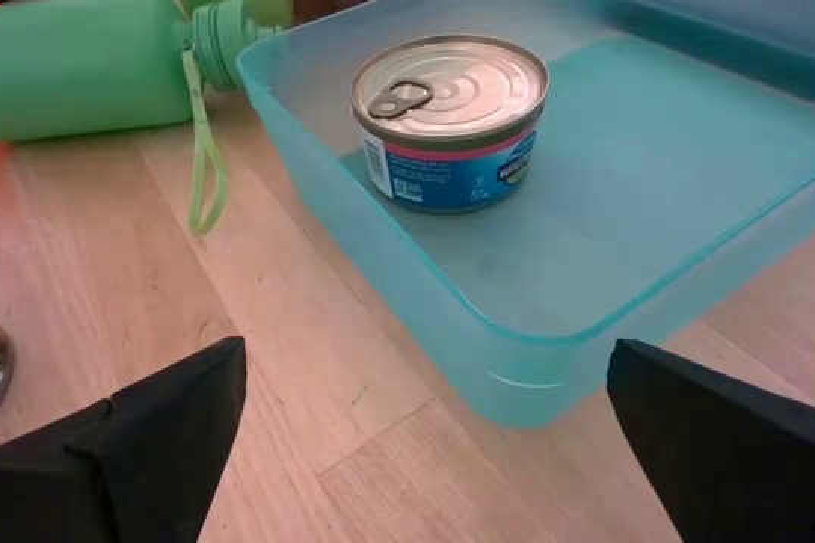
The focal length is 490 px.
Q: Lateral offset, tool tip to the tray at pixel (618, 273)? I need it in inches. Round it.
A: 3 in to the right.
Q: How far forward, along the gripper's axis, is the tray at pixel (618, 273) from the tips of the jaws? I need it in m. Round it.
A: 0.08 m.
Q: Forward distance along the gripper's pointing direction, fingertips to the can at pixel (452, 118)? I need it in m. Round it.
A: 0.11 m.
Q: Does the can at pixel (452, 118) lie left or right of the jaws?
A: Right.
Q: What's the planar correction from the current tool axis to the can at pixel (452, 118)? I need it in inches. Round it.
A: 1 in to the right and 2 in up.
